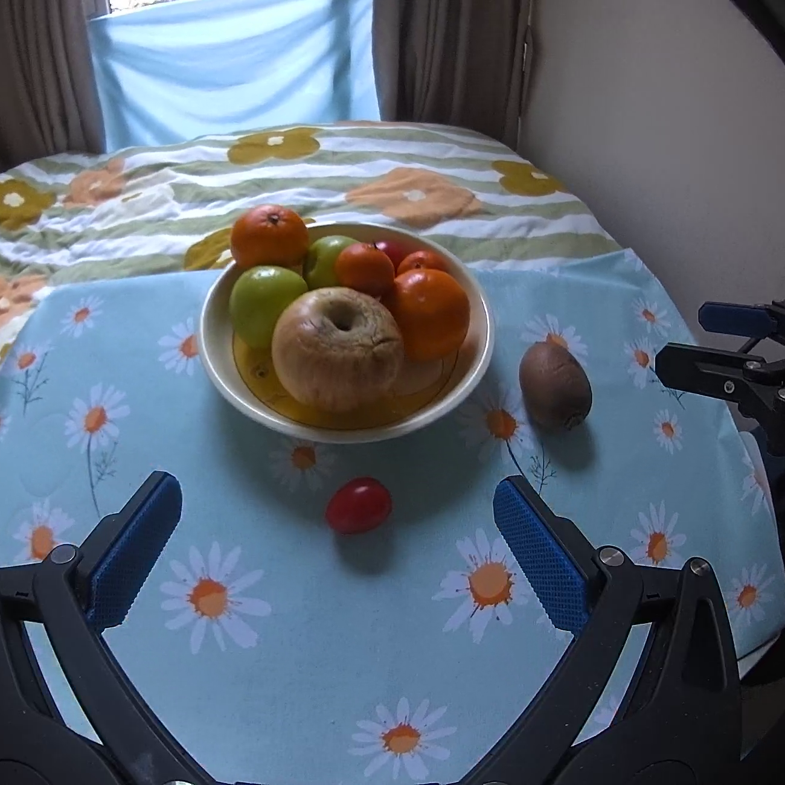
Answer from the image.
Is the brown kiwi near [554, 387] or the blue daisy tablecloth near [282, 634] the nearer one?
blue daisy tablecloth
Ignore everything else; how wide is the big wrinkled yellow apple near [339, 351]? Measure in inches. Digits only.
2.7
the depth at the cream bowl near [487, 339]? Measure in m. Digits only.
0.224
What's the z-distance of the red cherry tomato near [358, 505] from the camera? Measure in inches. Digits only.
6.9
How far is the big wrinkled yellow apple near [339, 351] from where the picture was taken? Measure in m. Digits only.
0.178
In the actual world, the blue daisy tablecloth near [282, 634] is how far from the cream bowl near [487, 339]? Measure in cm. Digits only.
21.2
